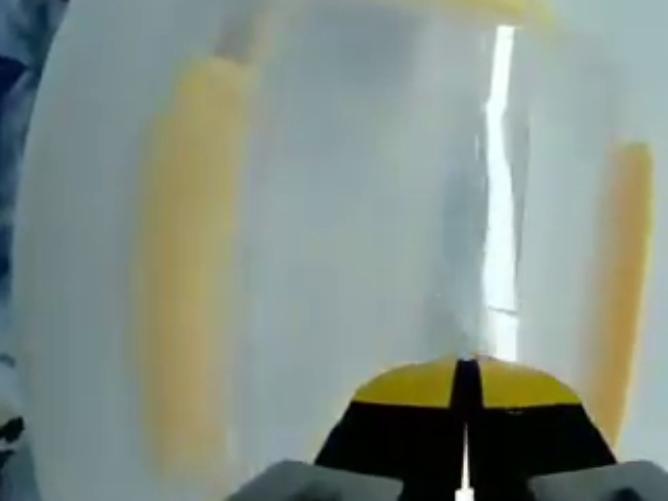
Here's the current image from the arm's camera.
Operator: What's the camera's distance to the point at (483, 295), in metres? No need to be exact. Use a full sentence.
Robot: The estimated depth of the point at (483, 295) from the camera is 0.20 m.
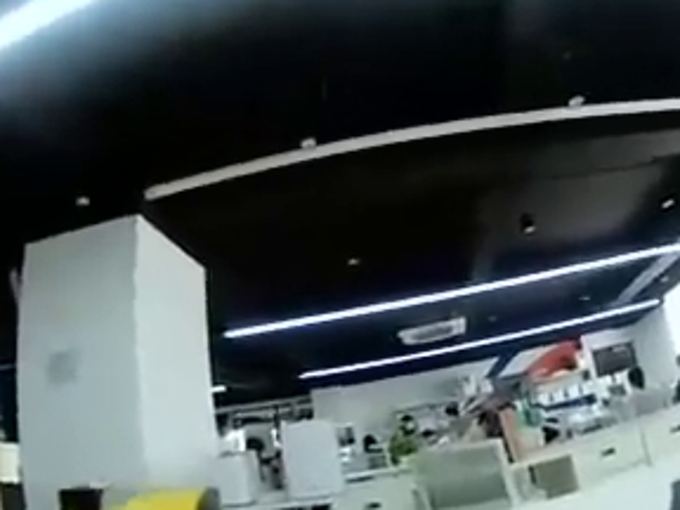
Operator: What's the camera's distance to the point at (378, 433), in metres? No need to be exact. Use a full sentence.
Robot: The estimated depth of the point at (378, 433) from the camera is 4.76 m.
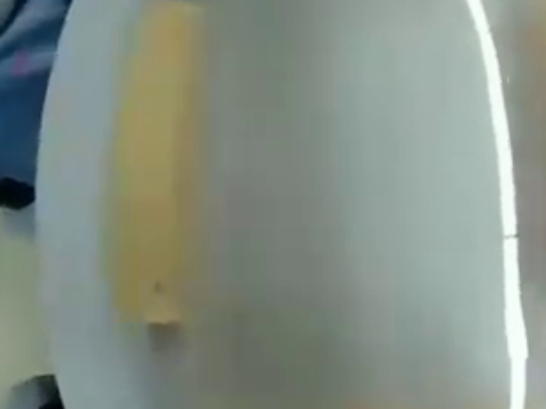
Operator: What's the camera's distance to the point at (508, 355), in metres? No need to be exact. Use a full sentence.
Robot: The estimated depth of the point at (508, 355) from the camera is 0.09 m.
